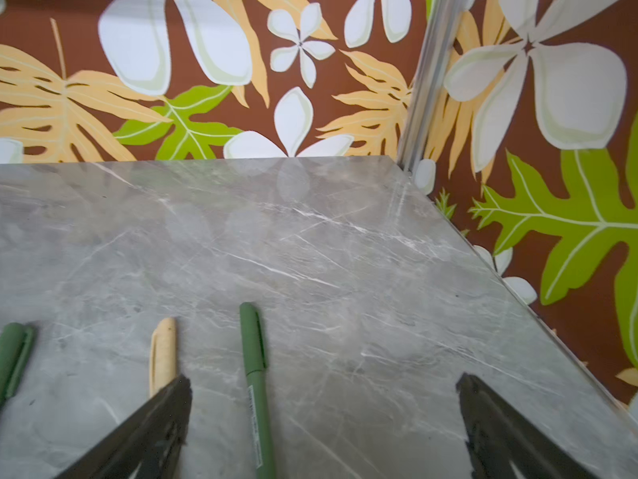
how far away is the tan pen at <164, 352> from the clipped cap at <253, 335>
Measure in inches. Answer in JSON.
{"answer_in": 2.5}

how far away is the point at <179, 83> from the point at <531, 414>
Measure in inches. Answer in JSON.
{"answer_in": 20.3}

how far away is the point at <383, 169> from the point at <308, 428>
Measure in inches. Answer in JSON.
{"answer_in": 15.2}

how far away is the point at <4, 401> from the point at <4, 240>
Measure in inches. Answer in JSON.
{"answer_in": 7.4}

